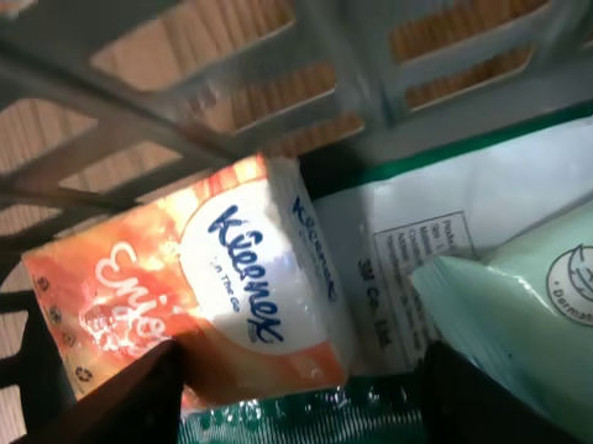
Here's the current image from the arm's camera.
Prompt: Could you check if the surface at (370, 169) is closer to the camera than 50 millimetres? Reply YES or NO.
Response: NO.

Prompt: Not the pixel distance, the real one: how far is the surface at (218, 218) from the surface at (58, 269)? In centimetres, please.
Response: About 4.3 centimetres.

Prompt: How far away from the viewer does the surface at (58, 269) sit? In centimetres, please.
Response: About 9.3 centimetres from the camera.

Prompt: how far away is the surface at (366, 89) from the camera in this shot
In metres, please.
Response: The camera is 0.083 metres from the surface at (366, 89).

